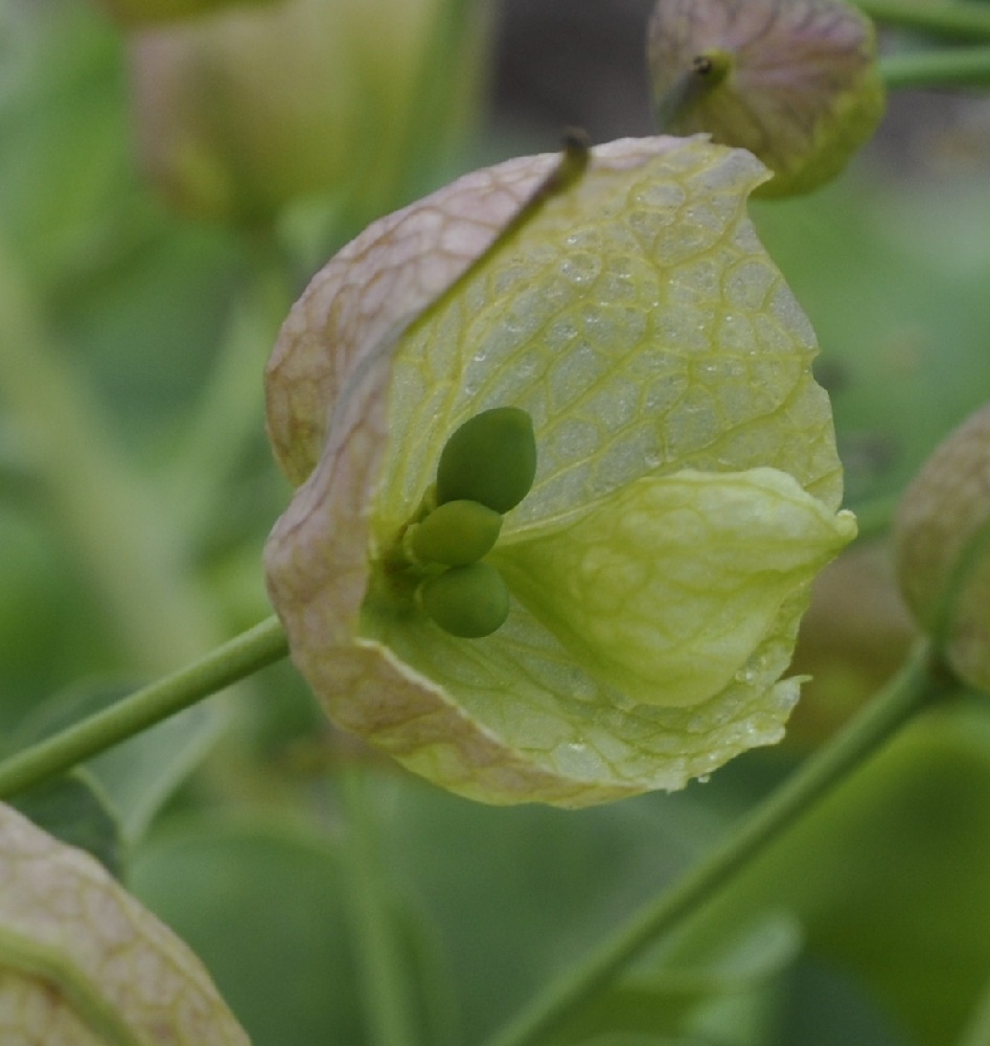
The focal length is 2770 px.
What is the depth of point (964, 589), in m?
0.118
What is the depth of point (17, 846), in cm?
9.8
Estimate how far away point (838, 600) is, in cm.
16.2
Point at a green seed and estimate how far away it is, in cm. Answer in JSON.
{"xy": [489, 460], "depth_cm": 10.5}
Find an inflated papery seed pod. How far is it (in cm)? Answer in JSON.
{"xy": [605, 498], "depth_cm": 10.9}
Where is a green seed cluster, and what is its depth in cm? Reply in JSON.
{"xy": [473, 520], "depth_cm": 10.6}
